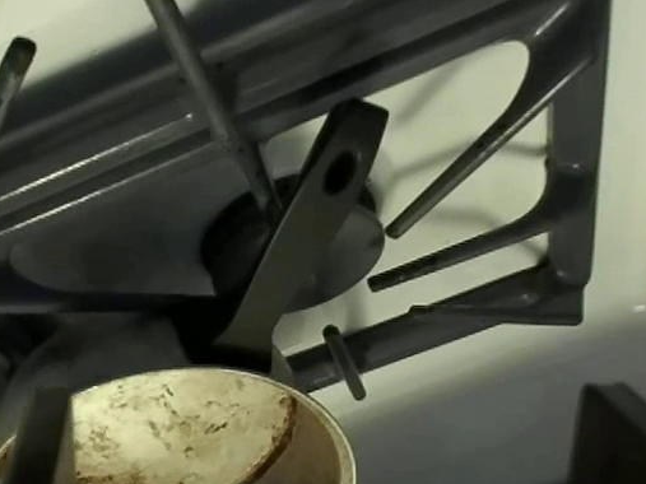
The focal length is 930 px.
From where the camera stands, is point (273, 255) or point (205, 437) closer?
point (273, 255)

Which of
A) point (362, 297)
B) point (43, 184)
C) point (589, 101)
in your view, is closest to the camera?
point (43, 184)

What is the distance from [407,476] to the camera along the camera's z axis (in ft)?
1.755

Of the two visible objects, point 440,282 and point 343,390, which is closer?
point 440,282

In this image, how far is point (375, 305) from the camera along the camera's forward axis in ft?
1.609

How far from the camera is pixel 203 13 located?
0.324 meters

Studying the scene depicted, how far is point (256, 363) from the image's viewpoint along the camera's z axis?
0.360 m

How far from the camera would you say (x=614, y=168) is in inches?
17.19

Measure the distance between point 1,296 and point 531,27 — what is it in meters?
0.212

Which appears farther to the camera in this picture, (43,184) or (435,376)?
(435,376)

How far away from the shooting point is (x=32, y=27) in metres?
0.308

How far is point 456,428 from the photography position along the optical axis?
1.791ft

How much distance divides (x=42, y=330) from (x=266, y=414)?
113 millimetres

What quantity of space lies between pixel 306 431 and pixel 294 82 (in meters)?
0.171

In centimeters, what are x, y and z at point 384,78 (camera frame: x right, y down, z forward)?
(2.0, -5.7, 34.1)

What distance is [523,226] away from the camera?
0.416m

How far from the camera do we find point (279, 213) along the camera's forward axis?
12.95 inches

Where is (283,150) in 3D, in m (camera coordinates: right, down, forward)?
(-0.016, -0.036, 0.378)

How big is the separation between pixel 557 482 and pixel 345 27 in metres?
0.302

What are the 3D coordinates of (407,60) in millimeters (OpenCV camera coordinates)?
(27, -62, 336)

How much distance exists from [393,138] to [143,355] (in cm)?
14.7

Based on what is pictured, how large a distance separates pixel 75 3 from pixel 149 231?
0.123 meters

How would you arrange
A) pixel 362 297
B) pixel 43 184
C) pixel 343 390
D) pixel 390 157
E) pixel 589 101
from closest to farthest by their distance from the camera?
pixel 43 184 → pixel 589 101 → pixel 390 157 → pixel 362 297 → pixel 343 390
